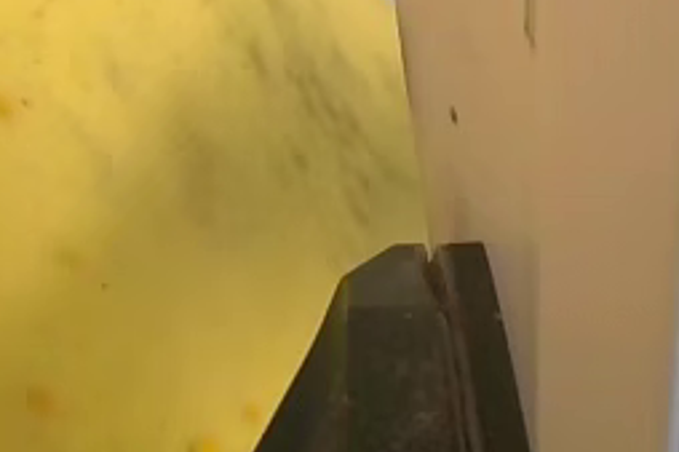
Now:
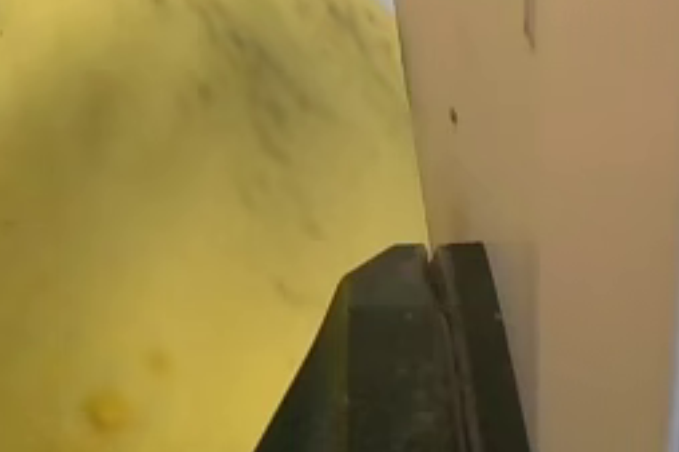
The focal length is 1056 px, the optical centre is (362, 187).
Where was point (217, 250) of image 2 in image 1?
[308, 310]
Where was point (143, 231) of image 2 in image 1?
[242, 288]
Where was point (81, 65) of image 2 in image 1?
[192, 131]
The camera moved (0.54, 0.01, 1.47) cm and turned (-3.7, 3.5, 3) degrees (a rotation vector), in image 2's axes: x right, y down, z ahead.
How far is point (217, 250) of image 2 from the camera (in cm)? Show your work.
Match in image 1: (308, 310)
Lens distortion: small
Corrected for the turn = (308, 310) rotated by (3.7, -3.5, -3) degrees = (248, 246)
Shift in x = 248 - 217 = 31 px
Pixels from centre = 248 - 362 = -114 px
Depth = (focal length * move right - pixels from centre * move ahead) / shift = (1056 * 0.54 - (-114) * 1.47) / 31 = (570.24 - (-167.58)) / 31 = 737.82 / 31 = 23.8 cm
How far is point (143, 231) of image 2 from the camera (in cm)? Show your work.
Match in image 1: (242, 288)
Lens distortion: small
Corrected for the turn = (242, 288) rotated by (3.7, -3.5, -3) degrees = (180, 228)
Shift in x = 180 - 143 = 37 px
Pixels from centre = 180 - 362 = -182 px
Depth = (focal length * move right - pixels from centre * move ahead) / shift = (1056 * 0.54 - (-182) * 1.47) / 37 = (570.24 - (-267.54)) / 37 = 837.78 / 37 = 22.6 cm
